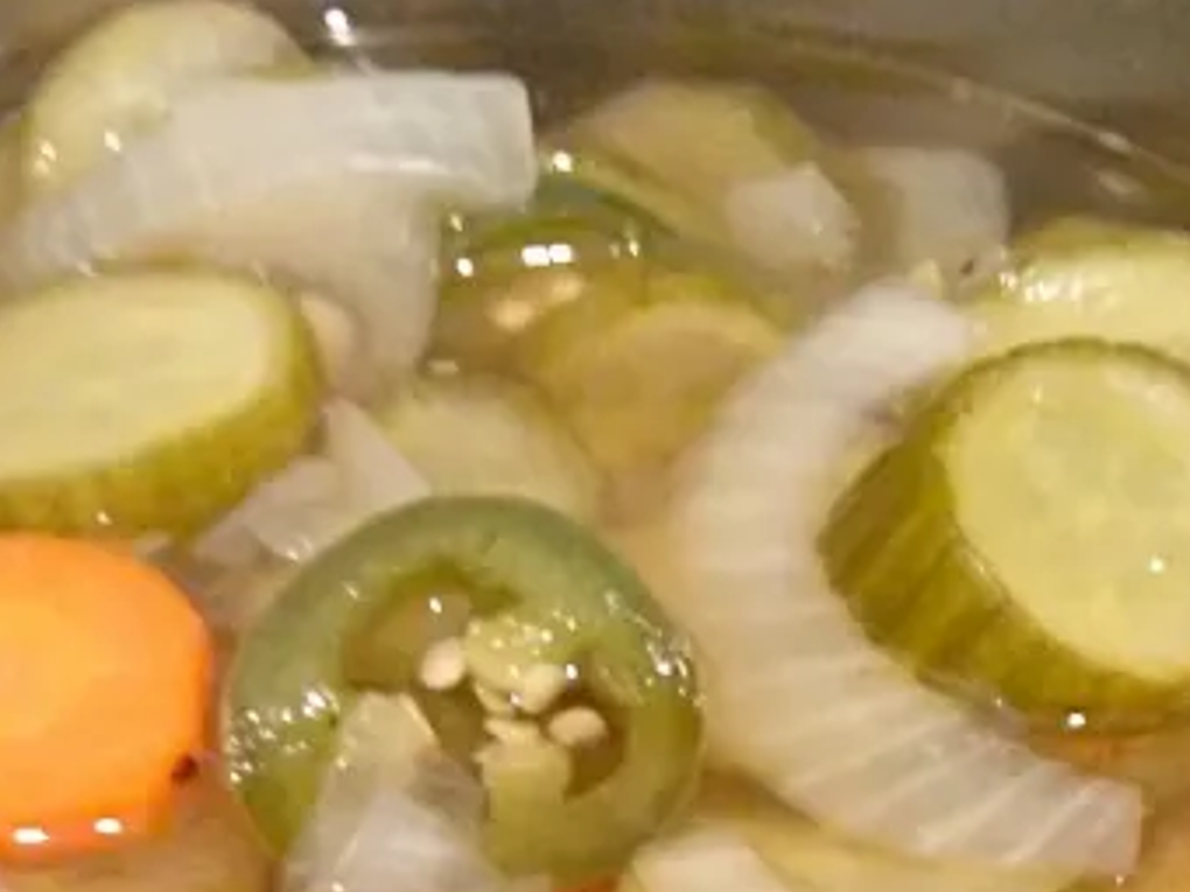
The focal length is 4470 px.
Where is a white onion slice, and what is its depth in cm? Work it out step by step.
Pixel: (817, 645)
Opposite edges: (754, 379), (950, 855)
Apparent size = sqrt((950 - 754)**2 + (855 - 379)**2) = 515 px
Physical size ~ 3.3 cm
Depth = focal length * physical size / apparent size = 4470 * 3.3 / 515 = 28.6 cm
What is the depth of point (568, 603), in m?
0.282
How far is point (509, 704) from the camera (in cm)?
28.6
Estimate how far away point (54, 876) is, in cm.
28.9
